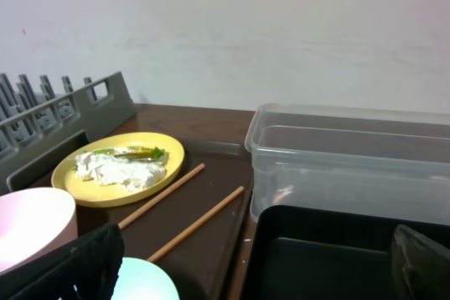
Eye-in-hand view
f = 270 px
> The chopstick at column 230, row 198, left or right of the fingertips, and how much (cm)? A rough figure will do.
3 centimetres left, more or less.
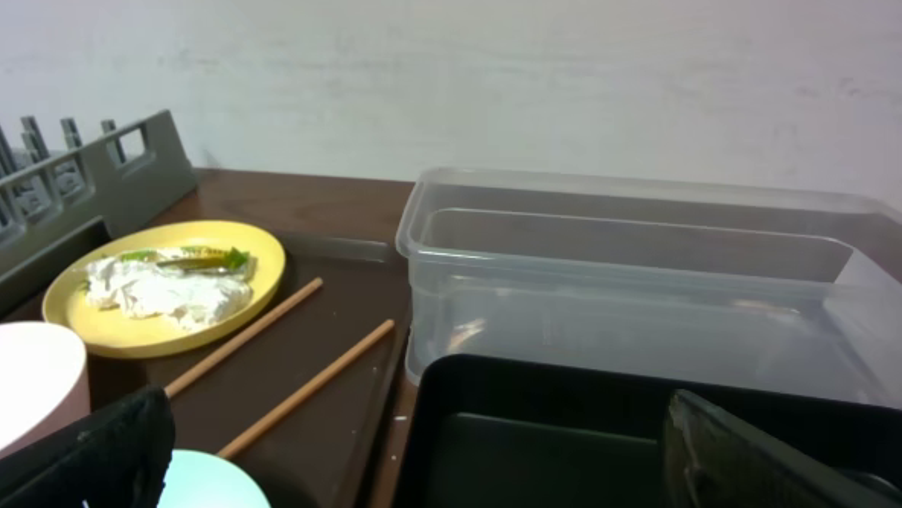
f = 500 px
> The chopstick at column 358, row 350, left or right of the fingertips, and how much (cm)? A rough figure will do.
4 centimetres left, more or less.
